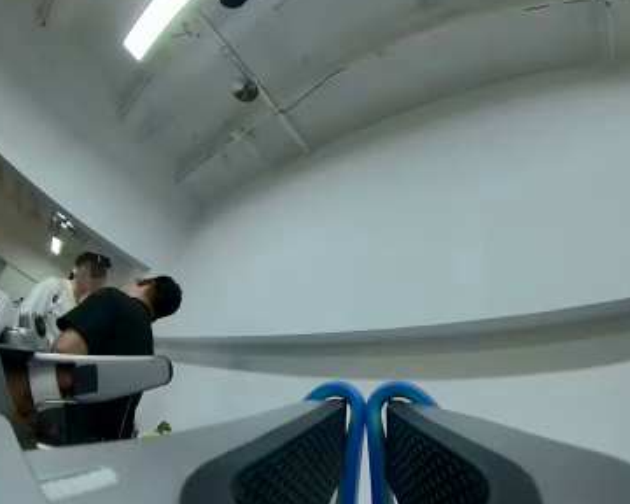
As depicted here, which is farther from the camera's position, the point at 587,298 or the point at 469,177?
the point at 469,177

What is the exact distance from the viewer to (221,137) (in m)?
2.426

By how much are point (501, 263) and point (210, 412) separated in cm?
165.9

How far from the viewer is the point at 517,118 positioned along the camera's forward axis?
106.8 centimetres

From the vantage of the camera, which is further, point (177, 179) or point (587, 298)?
point (177, 179)

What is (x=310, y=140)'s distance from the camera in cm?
214.0

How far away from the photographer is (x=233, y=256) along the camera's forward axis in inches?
73.76

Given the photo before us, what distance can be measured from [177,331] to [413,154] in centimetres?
192.1

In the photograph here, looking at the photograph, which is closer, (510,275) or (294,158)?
(510,275)

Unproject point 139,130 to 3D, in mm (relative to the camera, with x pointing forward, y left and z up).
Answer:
(2579, 1913, 1301)

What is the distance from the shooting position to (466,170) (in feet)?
3.505

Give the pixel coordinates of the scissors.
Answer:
[359,452]

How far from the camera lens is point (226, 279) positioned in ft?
5.745

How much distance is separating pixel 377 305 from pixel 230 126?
222.2 centimetres

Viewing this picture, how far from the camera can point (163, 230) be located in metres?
2.718

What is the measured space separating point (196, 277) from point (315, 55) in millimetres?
1897

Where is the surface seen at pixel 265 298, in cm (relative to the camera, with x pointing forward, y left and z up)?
(137.8, 26.3, -23.8)

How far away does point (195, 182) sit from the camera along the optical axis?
110.79 inches
